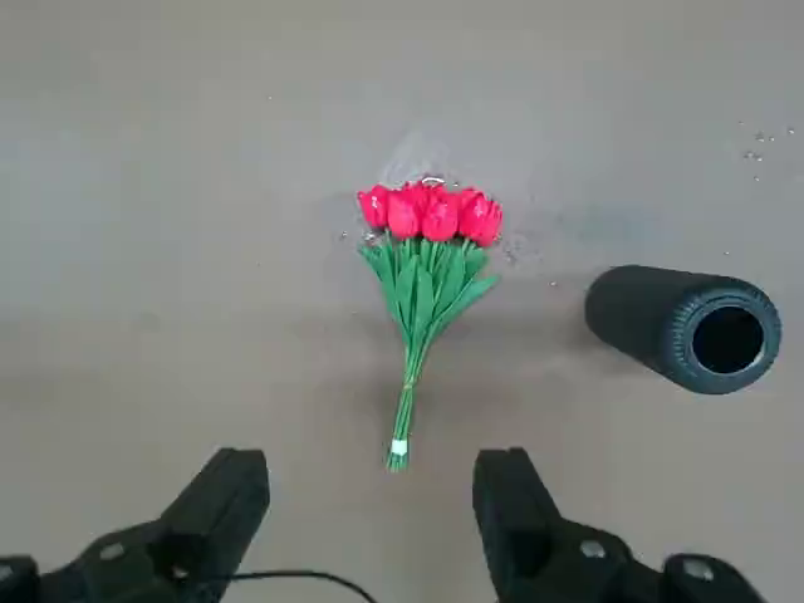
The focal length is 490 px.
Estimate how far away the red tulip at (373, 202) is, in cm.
51.4
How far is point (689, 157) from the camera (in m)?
0.533
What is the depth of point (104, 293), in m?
0.578
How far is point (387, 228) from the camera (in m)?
0.550
